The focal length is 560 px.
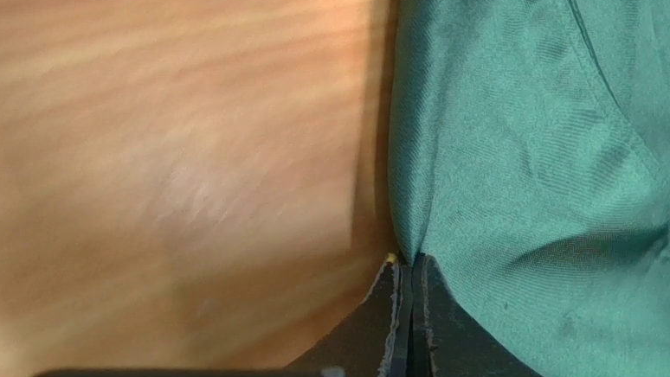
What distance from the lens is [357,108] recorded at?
0.144 metres

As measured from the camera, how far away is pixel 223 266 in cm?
13.0

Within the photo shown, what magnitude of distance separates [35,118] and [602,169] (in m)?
0.170

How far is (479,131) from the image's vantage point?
162 millimetres

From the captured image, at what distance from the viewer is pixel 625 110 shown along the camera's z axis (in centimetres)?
19.9

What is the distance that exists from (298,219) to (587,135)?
11.1 cm

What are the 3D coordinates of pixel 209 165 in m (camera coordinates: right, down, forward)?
(-0.026, -0.005, 0.126)

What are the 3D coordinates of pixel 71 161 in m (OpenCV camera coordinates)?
(-0.049, -0.005, 0.113)

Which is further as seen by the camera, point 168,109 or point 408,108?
point 408,108

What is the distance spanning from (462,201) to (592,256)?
7.0 centimetres

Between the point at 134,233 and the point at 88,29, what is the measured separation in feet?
0.131

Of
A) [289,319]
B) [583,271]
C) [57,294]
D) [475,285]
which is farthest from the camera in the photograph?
[583,271]

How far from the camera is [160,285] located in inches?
4.84

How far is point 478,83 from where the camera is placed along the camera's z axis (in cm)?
16.1

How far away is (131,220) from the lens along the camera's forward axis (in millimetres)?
119

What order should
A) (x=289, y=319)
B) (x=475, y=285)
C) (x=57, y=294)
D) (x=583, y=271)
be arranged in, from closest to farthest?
1. (x=57, y=294)
2. (x=289, y=319)
3. (x=475, y=285)
4. (x=583, y=271)

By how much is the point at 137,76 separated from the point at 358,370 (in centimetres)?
7.6

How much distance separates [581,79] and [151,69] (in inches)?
5.43

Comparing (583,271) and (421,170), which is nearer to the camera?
(421,170)

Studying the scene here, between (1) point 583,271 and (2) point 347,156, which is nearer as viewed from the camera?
(2) point 347,156

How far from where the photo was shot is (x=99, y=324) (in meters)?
0.118

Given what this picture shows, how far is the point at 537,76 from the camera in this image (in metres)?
0.173

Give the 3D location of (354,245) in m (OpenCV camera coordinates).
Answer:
(0.005, 0.015, 0.147)
